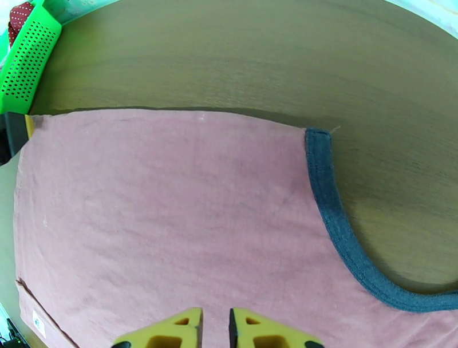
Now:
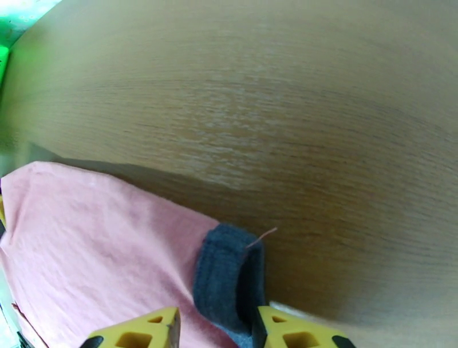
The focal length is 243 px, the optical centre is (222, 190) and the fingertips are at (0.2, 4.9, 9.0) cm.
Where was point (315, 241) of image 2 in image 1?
[357, 153]
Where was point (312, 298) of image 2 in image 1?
[360, 190]
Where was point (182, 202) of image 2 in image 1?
[278, 121]
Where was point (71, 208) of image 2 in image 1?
[166, 143]
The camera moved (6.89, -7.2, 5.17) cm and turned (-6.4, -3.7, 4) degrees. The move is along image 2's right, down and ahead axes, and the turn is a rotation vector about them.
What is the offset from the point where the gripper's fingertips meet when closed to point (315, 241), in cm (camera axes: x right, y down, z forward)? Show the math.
Match in image 1: (357, 153)
Lens distortion: too large to triangulate
Estimated depth ≈ 9.1 cm
Right of the camera ≈ 3.8 cm
Down from the camera ≈ 2.1 cm
From the fingertips = (right, down, depth) - fingertips = (3.8, 2.1, 9.1) - (0.2, 4.9, 9.0) = (3.6, -2.8, 0.1) cm
Is that point where the fingertips would close? no
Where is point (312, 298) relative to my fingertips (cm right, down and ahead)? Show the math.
Match in image 1: (360, 190)
Lens distortion: too large to triangulate
Estimated depth ≈ 9.4 cm
Right of the camera ≈ 4.0 cm
Down from the camera ≈ 4.8 cm
From the fingertips = (right, down, depth) - fingertips = (4.0, 4.8, 9.4) - (0.2, 4.9, 9.0) = (3.8, -0.1, 0.4) cm
Is that point where the fingertips would close? maybe
